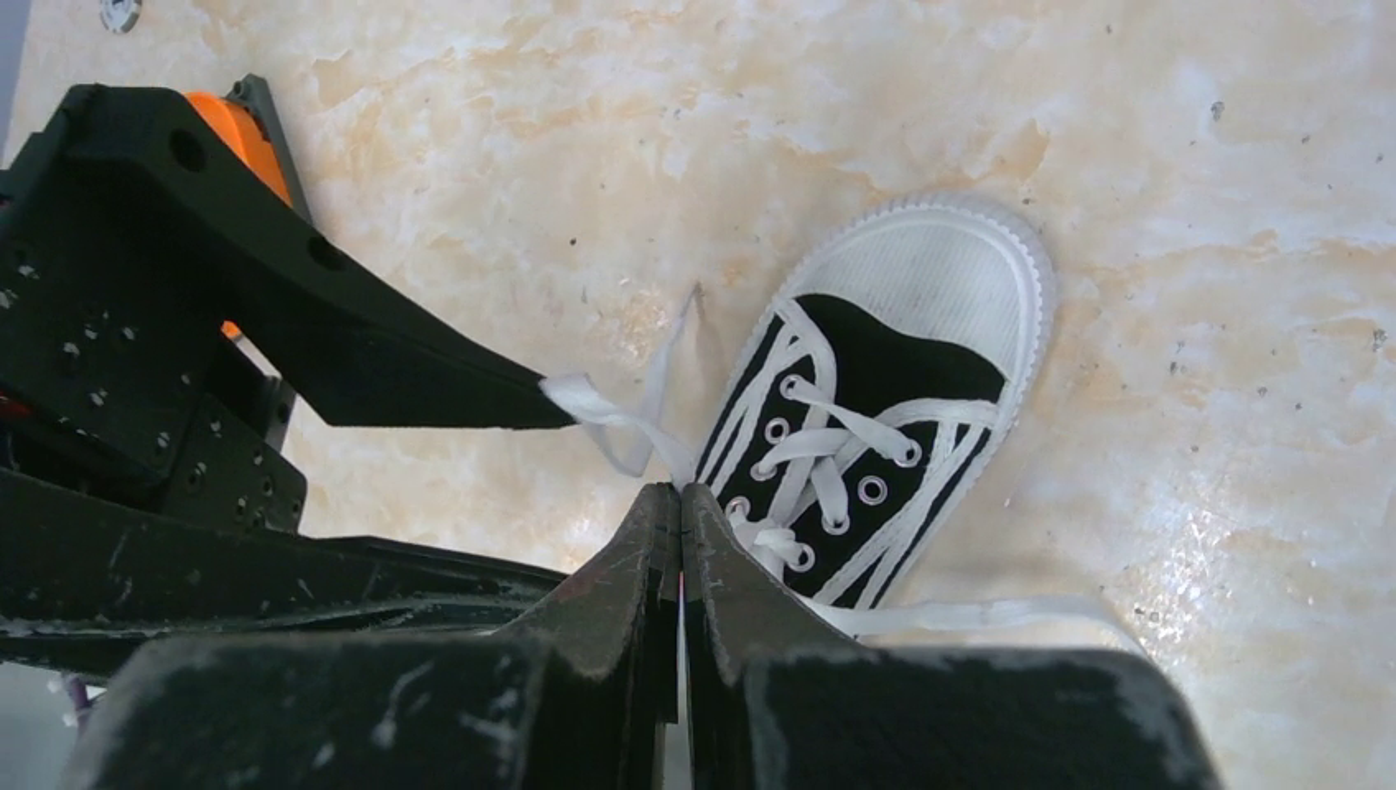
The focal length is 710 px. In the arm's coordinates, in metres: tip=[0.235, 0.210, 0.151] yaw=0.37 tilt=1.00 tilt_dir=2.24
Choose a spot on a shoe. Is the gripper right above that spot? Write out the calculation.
Shoe: at (899, 371)
Spot straight below the gripper: (784, 481)
Gap right in the image ≈ 0.032 m
Gap up in the image ≈ 0.034 m
Image right, in the arm's axes = (cos(yaw), sin(yaw)) = (cos(0.37), sin(0.37)) = (0.932, 0.362)
Image up, in the arm's axes = (-sin(yaw), cos(yaw)) = (-0.362, 0.932)
Move = gap right × image right + gap up × image up = 0.032 × (0.932, 0.362) + 0.034 × (-0.362, 0.932) = (0.018, 0.043) m
New position = tip + move = (0.235, 0.210) + (0.018, 0.043) = (0.253, 0.253) m
Distance to move = √(0.018² + 0.043²) = 0.047 m
Lined up (within 0.02 m)? 0.047 ≥ 0.02, so no
